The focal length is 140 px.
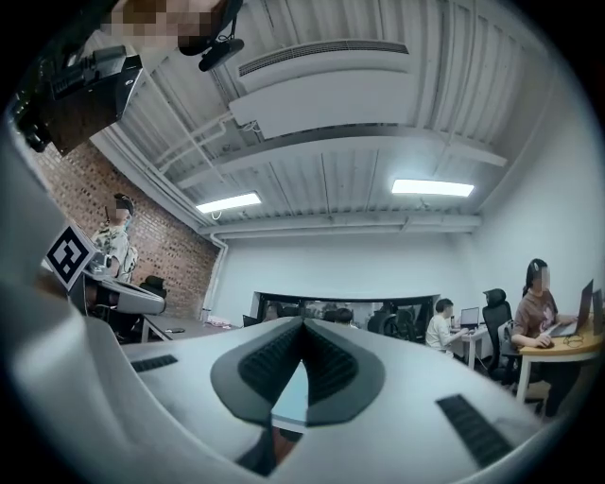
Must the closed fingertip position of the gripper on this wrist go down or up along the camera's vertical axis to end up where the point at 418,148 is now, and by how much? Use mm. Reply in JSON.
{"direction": "up", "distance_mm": 994}

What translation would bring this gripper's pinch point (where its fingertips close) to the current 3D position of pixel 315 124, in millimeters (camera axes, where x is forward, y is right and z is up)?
(946, 110, 1077)

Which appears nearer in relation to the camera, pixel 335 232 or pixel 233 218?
pixel 335 232

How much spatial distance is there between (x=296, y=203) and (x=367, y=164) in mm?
1301

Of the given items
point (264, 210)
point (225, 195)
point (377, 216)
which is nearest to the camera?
point (377, 216)

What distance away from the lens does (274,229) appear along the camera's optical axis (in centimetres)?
231.0

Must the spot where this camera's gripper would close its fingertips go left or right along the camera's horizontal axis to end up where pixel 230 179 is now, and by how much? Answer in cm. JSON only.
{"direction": "left", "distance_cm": 112.1}

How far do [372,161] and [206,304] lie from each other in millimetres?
3618

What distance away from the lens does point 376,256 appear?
2.37 meters

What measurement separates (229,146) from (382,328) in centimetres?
230.8

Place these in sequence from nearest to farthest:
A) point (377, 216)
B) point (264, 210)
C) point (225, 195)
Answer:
point (377, 216) < point (225, 195) < point (264, 210)

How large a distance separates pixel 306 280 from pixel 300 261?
38.2 centimetres

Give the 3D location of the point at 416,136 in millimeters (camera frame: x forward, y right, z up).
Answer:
(1004, 1112, 1029)

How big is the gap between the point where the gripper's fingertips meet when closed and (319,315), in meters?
2.50

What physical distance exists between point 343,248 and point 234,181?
7.154ft

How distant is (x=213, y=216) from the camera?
100.15 inches

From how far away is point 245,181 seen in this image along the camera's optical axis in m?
2.04

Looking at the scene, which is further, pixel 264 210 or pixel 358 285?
pixel 264 210

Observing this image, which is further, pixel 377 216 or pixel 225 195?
pixel 225 195

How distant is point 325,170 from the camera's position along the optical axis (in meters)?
1.82

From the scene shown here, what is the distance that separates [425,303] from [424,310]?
17.1 cm

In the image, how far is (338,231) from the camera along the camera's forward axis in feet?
7.32

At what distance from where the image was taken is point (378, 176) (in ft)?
5.83

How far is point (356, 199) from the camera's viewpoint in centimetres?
224.2

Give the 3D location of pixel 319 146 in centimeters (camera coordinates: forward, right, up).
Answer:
(125.7, 15.2, 92.4)

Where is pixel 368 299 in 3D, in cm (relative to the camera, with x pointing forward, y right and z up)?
(210.4, 104.2, -94.1)

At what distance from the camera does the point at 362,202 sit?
7.508 ft
